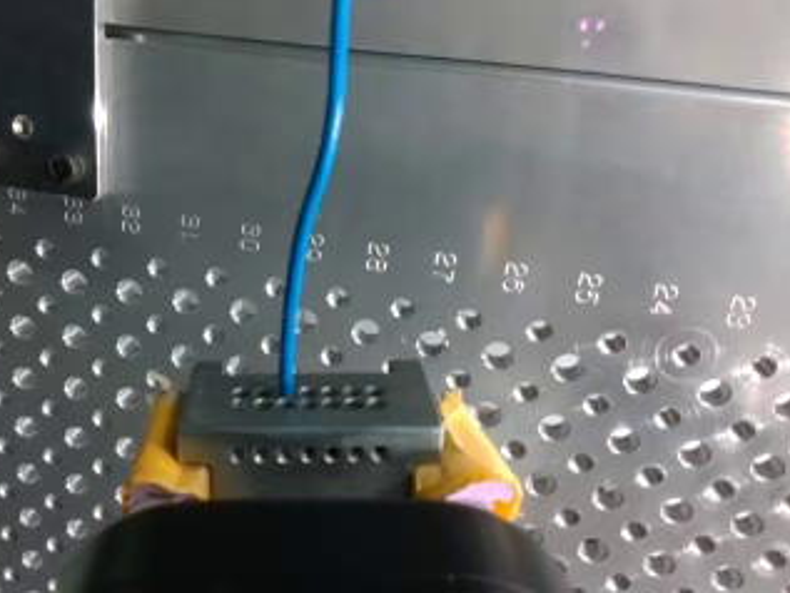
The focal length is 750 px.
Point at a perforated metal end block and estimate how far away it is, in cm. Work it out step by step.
Location: (332, 442)
Edge pixels: (180, 429), (439, 429)
Span in the image = 439 - 180 = 259 px
Physical span: about 3.9 cm
Depth = focal length * physical span / span in the image = 750 * 3.9 / 259 = 11.3 cm
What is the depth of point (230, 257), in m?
0.236
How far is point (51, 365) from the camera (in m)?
0.267
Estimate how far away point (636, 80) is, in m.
0.192
